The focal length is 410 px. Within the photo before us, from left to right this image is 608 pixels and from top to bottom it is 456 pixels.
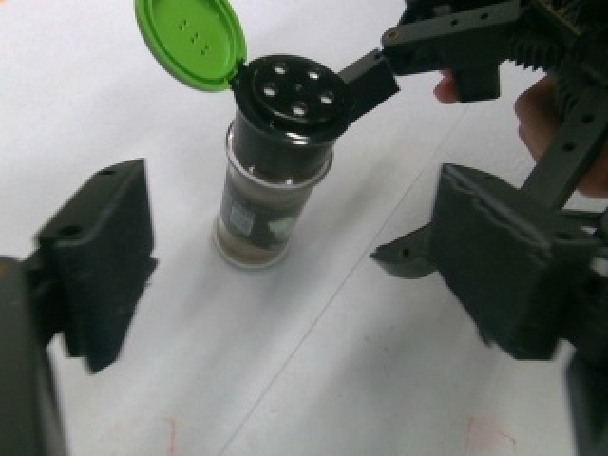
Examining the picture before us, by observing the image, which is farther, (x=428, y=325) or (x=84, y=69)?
(x=84, y=69)

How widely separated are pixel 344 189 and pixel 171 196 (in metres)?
0.10

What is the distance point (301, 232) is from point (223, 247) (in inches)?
1.92

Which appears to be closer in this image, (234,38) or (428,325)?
(234,38)

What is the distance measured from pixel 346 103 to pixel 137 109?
161 mm

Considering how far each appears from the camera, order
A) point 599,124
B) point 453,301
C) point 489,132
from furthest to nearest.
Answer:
1. point 489,132
2. point 453,301
3. point 599,124

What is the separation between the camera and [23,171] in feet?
0.68

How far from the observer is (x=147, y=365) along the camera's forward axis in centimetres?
17.7

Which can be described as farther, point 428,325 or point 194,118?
point 194,118

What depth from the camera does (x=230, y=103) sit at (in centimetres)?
27.0

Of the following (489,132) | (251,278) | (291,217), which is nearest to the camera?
(291,217)

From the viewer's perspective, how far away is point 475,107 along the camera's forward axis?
332mm

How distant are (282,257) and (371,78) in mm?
97

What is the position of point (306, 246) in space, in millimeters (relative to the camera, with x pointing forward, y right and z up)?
(230, 1, -10)

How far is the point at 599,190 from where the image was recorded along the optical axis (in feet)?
0.47

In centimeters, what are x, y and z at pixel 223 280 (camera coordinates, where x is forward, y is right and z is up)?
(20.7, -4.1, -2.7)

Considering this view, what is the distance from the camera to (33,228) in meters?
0.19

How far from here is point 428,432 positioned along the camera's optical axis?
19.7cm

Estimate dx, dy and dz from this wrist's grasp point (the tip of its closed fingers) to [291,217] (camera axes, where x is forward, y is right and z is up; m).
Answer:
(0.069, 0.000, 0.000)

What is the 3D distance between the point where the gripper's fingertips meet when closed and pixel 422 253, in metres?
0.06

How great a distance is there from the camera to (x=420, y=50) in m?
0.17

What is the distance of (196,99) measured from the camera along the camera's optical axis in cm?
26.4

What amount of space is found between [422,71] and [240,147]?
86 millimetres

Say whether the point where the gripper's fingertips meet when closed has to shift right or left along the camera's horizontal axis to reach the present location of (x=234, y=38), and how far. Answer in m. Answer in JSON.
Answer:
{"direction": "left", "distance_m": 0.019}

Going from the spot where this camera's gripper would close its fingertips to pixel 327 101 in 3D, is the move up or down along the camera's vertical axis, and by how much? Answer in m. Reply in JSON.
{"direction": "up", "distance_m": 0.037}

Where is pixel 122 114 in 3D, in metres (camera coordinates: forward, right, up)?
(0.242, -0.111, 0.069)

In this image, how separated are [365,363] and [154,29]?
0.17 metres
